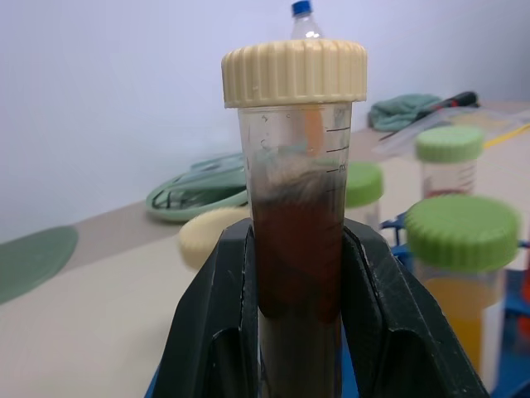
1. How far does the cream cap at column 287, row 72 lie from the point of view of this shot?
~63 millimeters.
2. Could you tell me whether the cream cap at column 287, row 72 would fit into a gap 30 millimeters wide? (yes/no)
Yes.
